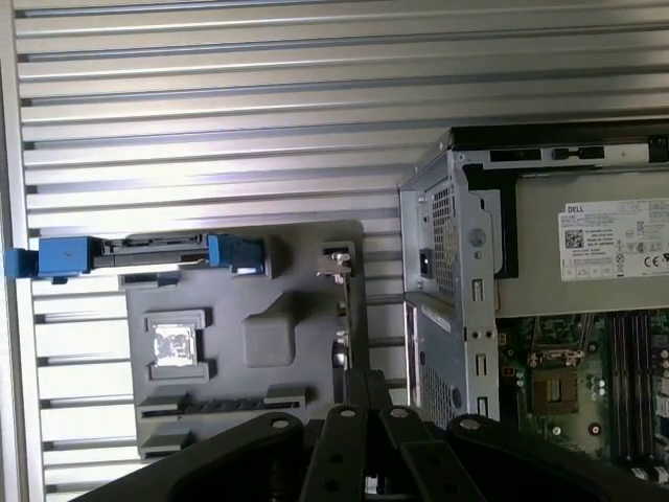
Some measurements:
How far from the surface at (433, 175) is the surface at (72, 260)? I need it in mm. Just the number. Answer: 223
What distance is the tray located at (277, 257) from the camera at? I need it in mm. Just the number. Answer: 370
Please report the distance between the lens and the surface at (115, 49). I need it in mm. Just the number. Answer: 376
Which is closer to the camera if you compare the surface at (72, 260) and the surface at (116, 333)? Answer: surface at (72, 260)
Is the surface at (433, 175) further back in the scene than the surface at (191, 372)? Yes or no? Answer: no
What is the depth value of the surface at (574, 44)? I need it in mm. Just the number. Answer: 374
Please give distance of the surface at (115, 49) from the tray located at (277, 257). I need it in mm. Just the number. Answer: 244
